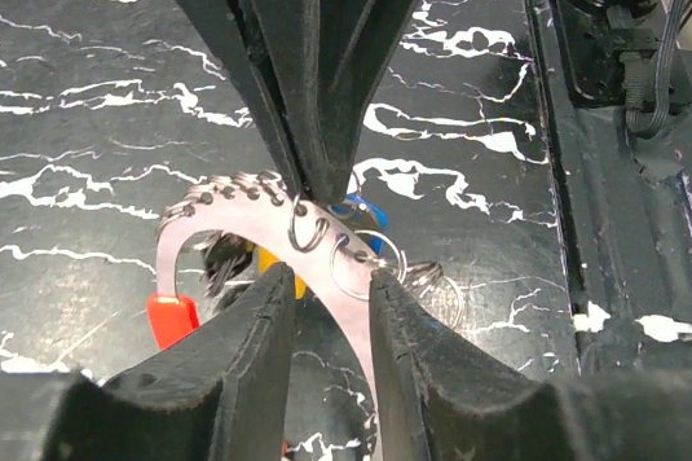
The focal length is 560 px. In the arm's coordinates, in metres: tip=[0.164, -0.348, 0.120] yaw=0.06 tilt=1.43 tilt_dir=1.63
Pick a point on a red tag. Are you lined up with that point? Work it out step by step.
Red tag: pixel (172, 310)
Where the gripper would land if it went straight down: (328, 301)
Gap right in the image ~ -0.055 m
Gap up in the image ~ 0.009 m
Image right, in the arm's axes = (cos(yaw), sin(yaw)) = (cos(0.06), sin(0.06)) = (0.998, 0.060)
Image up, in the arm's axes = (-sin(yaw), cos(yaw)) = (-0.060, 0.998)
Move = gap right * image right + gap up * image up = -0.055 * (0.998, 0.060) + 0.009 * (-0.060, 0.998) = (-0.055, 0.006) m
Target = tip + move = (0.164, -0.348) + (-0.055, 0.006) = (0.109, -0.342) m
Length of the move = sqrt((-0.055)**2 + 0.006**2) = 0.055 m
Lined up (within 0.02 m)? 0.055 >= 0.02, so no
